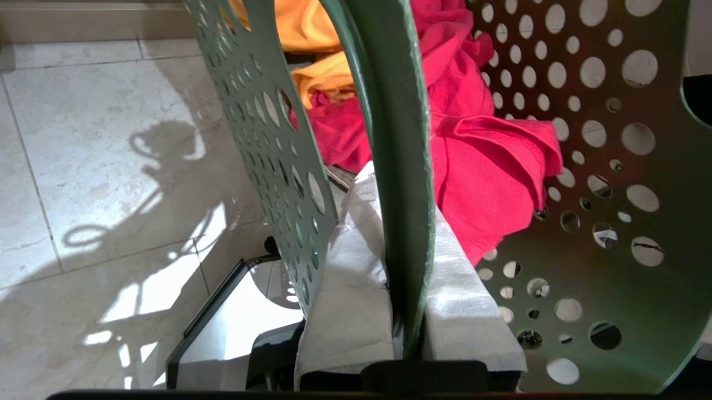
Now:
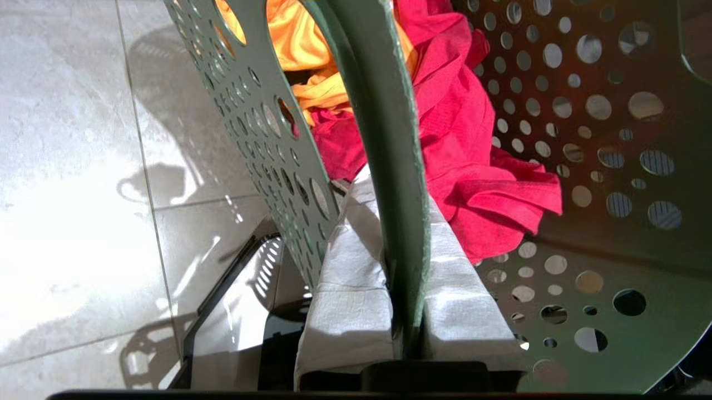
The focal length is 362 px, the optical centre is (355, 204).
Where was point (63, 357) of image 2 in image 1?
out of view
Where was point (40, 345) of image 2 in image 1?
out of view
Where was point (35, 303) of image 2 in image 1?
out of view
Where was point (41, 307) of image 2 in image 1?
out of view
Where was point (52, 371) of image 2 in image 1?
out of view
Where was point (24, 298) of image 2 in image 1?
out of view
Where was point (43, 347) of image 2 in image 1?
out of view
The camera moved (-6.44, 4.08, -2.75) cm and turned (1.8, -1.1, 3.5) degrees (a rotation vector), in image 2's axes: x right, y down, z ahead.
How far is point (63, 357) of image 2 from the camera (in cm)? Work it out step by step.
Match in image 1: out of view, so can't triangulate
Depth by eye ≈ 61.6 cm
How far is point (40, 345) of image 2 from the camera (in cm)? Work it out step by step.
Match in image 1: out of view, so can't triangulate
Depth by eye ≈ 60.1 cm
